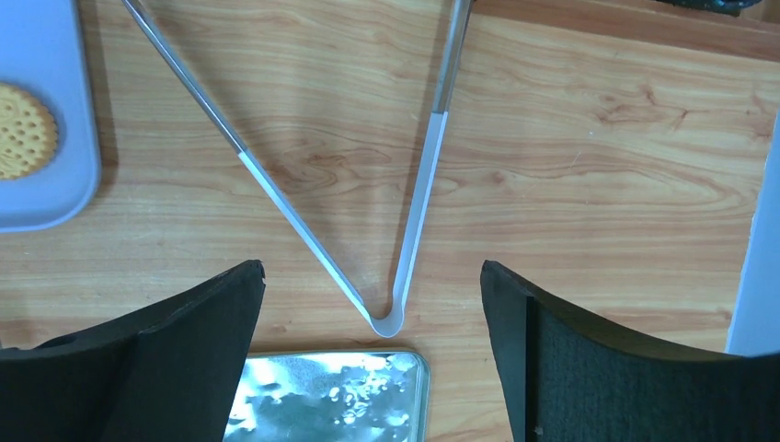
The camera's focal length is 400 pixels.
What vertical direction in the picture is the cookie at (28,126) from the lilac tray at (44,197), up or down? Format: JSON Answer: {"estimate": "up"}
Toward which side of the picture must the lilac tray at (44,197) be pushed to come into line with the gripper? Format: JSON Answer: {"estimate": "right"}
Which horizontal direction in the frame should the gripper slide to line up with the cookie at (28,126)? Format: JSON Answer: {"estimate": "left"}
